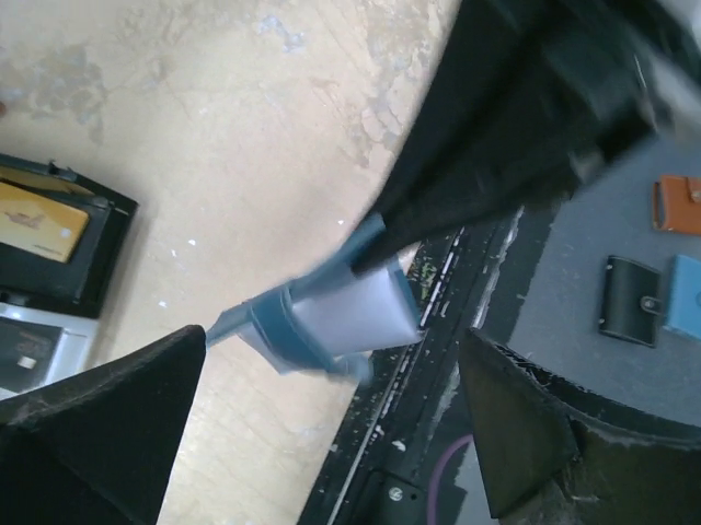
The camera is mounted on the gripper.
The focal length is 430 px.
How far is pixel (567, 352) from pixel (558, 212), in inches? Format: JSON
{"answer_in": 7.2}

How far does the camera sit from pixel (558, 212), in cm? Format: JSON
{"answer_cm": 56.0}

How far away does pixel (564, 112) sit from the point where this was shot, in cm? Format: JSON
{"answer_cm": 10.4}

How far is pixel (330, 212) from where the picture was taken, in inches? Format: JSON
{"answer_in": 19.5}

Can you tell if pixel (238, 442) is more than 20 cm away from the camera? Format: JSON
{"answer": true}

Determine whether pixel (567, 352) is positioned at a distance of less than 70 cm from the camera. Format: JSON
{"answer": true}

